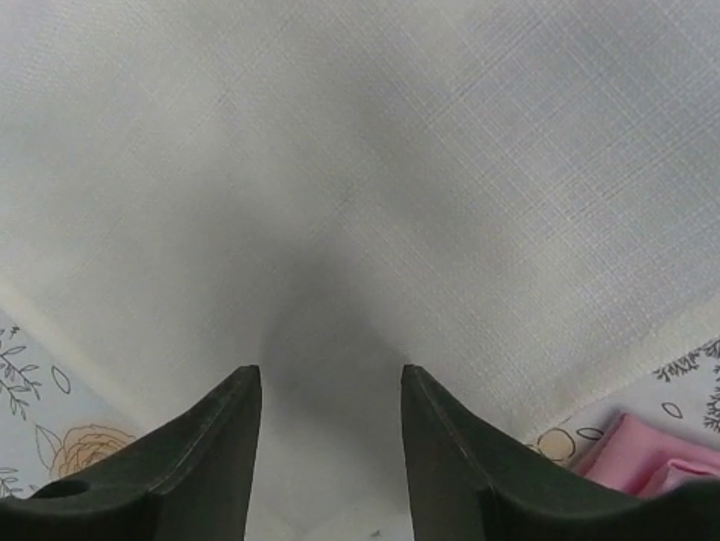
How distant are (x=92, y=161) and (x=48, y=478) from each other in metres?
0.107

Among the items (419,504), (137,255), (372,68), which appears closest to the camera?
(419,504)

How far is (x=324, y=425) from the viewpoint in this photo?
0.161 metres

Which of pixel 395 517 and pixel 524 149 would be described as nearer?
pixel 524 149

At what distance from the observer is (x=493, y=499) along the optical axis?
2.68 inches

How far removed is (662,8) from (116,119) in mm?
125

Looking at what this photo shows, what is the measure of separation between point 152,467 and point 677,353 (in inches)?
4.69

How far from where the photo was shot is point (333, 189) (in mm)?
144

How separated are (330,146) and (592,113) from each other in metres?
0.058

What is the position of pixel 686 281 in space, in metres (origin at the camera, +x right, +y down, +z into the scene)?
(0.073, 0.002, 0.135)

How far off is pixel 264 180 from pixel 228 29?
1.38 inches

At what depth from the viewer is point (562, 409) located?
14.8 cm

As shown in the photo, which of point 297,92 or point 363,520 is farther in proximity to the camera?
point 363,520

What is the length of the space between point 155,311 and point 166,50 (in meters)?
0.067

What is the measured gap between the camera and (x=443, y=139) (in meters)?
0.136

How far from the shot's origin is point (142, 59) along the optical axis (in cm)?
14.3

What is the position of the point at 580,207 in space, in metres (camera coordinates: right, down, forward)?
(0.049, -0.014, 0.135)

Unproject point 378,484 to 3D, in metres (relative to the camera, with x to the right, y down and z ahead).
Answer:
(0.005, 0.060, 0.163)

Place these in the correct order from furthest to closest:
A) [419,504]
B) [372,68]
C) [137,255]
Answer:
1. [137,255]
2. [372,68]
3. [419,504]

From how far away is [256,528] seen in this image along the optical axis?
0.575 ft

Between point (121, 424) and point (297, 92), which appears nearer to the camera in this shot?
point (297, 92)

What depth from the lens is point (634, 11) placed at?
0.405ft

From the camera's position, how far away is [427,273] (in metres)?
0.145
